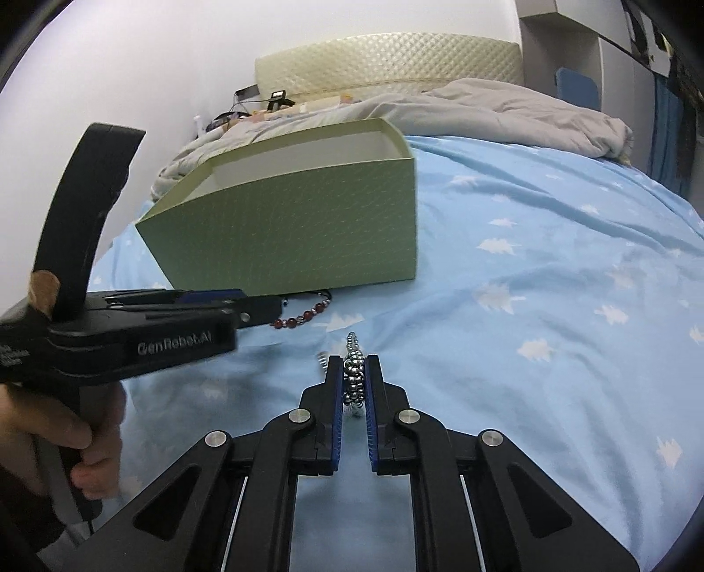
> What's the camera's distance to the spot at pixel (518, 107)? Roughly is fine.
about 622 mm
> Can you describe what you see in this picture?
A gripper holds a silver beaded strand over a light blue bed with pale star shapes, while a hand holds another black gripper near a beaded bracelet and an open green box, with a rumpled cover and padded headboard behind.
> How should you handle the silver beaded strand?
Grip it gently and move it slowly so it doesn't slip out or snag.
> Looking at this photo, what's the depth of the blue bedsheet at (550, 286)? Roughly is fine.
about 188 mm
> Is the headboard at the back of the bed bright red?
No, it's cream-coloured.
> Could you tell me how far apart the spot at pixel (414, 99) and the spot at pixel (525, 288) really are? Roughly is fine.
about 676 mm
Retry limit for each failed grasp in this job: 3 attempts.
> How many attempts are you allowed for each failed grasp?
You are allowed 3 attempts for each failed grasp.
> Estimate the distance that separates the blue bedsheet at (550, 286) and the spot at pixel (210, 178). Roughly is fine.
about 406 mm
